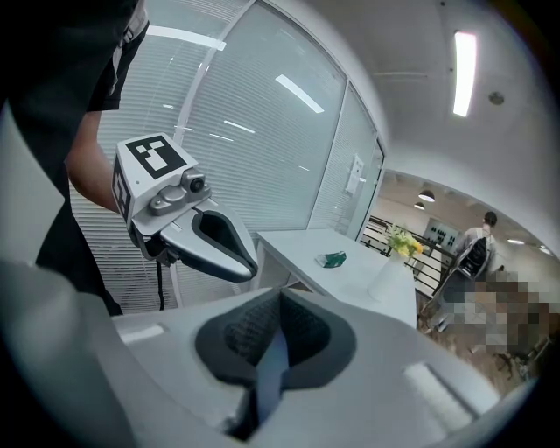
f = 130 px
range to the spot at pixel (287, 135) ... 80.9cm
range offset the spot at pixel (262, 220) behind the spot at pixel (262, 105) ... 32.6cm
deeper object, the spot at pixel (378, 246) vs the spot at pixel (294, 193) ... The spot at pixel (378, 246)
the spot at pixel (198, 302) depth (from camera) ... 85.1cm
line length the spot at pixel (262, 105) to the spot at pixel (287, 135) ... 25.9cm
viewer distance to the spot at pixel (395, 261) ... 44.9cm
